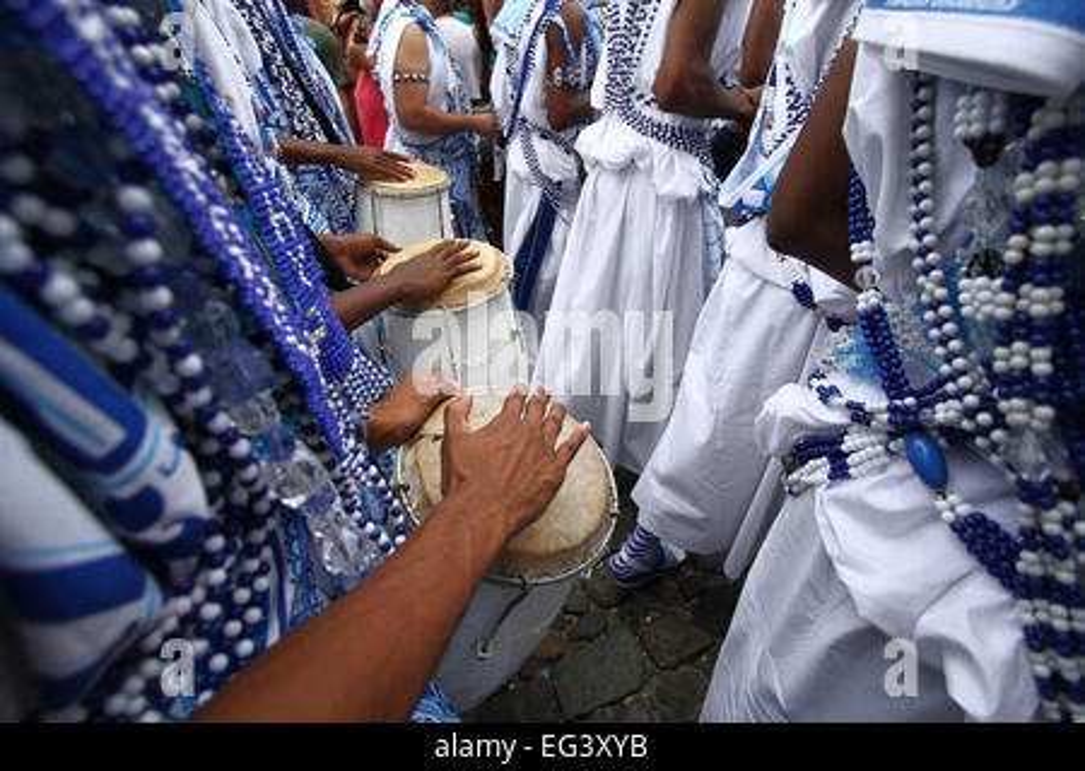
(1) How wide should I open the fingers to get around the drum seen at column 519, row 562?
Solution: 9.3 in.
